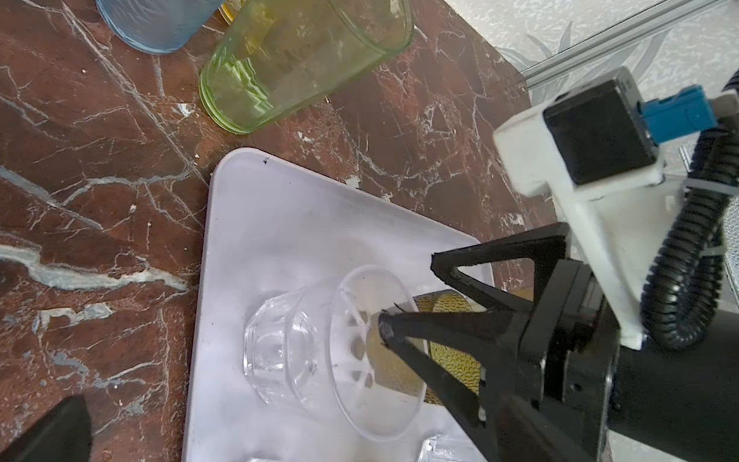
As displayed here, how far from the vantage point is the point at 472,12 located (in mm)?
757

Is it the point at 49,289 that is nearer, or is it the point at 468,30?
the point at 49,289

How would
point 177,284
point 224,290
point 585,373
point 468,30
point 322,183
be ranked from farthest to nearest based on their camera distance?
point 468,30 > point 322,183 > point 224,290 > point 177,284 > point 585,373

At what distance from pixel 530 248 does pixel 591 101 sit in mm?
110

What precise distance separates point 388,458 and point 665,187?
27.5 cm

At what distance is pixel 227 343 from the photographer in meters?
0.250

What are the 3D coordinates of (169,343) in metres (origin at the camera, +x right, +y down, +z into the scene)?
(-0.117, 0.062, 0.224)

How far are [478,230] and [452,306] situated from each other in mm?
287

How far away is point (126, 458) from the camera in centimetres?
19.7

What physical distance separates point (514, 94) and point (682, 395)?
73.5 centimetres

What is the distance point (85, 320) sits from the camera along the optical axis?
7.53 inches

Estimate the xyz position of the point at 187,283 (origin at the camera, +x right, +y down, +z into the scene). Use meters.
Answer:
(-0.114, 0.031, 0.239)

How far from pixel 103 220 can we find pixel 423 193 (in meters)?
0.347

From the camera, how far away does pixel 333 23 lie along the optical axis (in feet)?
0.624

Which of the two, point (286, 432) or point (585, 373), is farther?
point (286, 432)

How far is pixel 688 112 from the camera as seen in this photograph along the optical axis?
5.66 inches

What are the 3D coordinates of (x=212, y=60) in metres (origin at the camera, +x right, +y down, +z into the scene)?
(-0.109, -0.111, 0.256)

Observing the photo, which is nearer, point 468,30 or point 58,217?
point 58,217

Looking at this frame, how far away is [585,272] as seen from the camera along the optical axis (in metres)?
0.213

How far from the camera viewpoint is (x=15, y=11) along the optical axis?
0.185m

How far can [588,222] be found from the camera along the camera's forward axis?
0.545ft

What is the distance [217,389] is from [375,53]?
0.667ft

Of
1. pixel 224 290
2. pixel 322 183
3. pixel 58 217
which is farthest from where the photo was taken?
pixel 322 183
